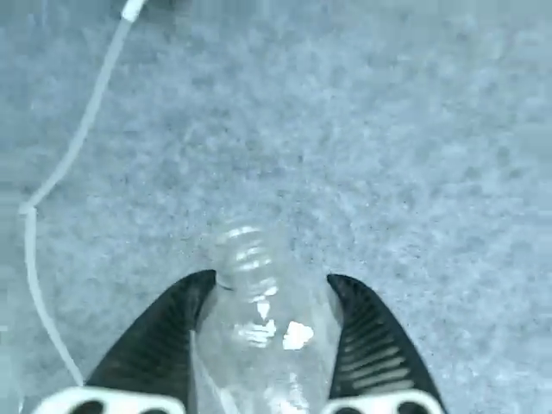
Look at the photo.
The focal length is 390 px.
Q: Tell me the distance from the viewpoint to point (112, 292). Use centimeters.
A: 17.6 centimeters
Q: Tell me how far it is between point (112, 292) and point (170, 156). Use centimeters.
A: 7.1 centimeters
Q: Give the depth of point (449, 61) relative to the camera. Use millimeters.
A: 139 millimeters
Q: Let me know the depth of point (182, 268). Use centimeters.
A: 17.1 centimeters
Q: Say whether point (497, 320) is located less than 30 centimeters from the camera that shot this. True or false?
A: true
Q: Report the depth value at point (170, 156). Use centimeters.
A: 15.3 centimeters
